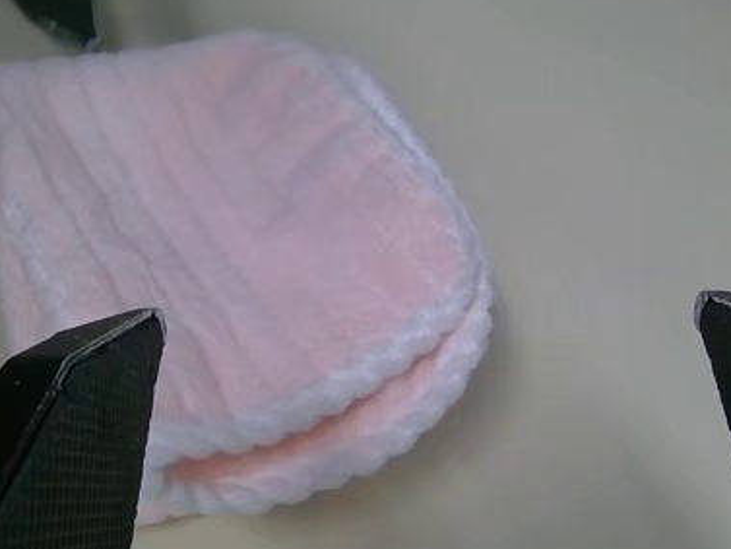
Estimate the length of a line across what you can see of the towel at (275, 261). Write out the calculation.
Actual span ≈ 13.7 cm
Edge pixels: (6, 312), (472, 224)
Apparent span = √((472 - 6)² + (312 - 224)²) = 474 px
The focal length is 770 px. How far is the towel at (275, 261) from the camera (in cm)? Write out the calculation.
Distance = focal length · actual span / apparent span = 770 · 13.7 / 474 = 22.3 cm
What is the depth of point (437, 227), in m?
0.216
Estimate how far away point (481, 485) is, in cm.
21.2
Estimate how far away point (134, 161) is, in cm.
24.3
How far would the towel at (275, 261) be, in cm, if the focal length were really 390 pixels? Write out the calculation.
Distance = focal length · actual span / apparent span = 390 · 13.7 / 474 = 11.3 cm
